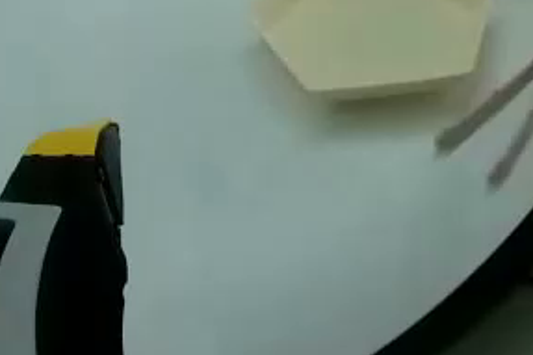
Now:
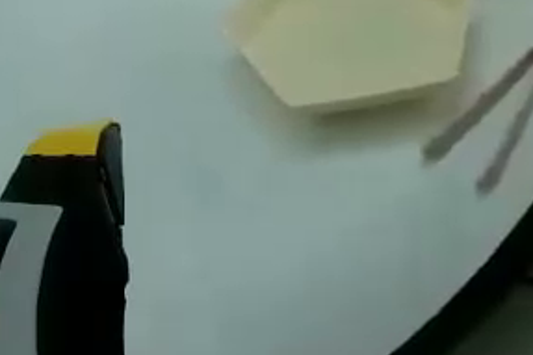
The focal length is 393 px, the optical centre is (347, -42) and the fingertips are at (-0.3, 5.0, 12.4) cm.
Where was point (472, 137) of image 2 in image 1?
[484, 132]
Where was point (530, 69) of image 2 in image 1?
out of view
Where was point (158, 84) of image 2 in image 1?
[177, 71]
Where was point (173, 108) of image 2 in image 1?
[191, 94]
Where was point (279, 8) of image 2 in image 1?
out of view
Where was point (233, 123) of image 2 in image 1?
[251, 109]
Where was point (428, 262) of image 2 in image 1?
[434, 253]
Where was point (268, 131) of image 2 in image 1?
[285, 118]
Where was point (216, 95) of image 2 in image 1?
[235, 81]
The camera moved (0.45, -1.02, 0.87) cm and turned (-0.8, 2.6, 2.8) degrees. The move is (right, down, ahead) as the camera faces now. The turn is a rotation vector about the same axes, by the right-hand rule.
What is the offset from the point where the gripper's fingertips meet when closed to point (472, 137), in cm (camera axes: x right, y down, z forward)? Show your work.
Same point in image 1: (484, 132)
Lens distortion: too large to triangulate
Estimated depth ≈ 24.9 cm
Right of the camera ≈ 8.9 cm
Down from the camera ≈ 12.7 cm
Offset = (right, down, depth) − fingertips = (8.9, 12.7, 24.9) − (-0.3, 5.0, 12.4) = (9.2, 7.7, 12.5) cm
Is that point where the fingertips would close? no
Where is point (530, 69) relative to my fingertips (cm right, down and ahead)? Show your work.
Same point in image 1: out of view, so can't triangulate
Estimated depth ≈ 29.8 cm
Right of the camera ≈ 15.5 cm
Down from the camera ≈ 9.4 cm
Offset = (right, down, depth) − fingertips = (15.5, 9.4, 29.8) − (-0.3, 5.0, 12.4) = (15.8, 4.4, 17.4) cm
Is that point where the fingertips would close? no
